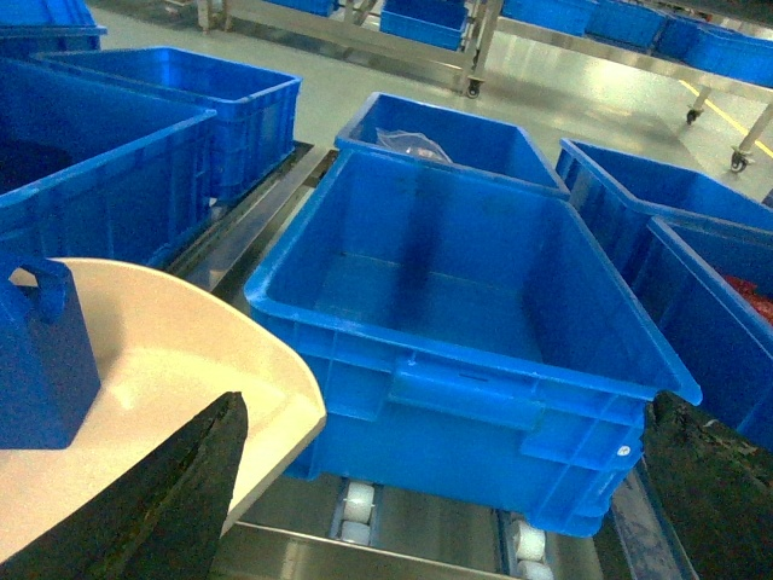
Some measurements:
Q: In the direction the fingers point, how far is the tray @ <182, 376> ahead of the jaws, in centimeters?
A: Around 14.1 centimeters.
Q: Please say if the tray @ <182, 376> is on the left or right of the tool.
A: Left.
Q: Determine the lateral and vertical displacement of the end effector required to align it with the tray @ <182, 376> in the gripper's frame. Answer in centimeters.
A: 13.4 centimeters to the left, then 10.7 centimeters down.
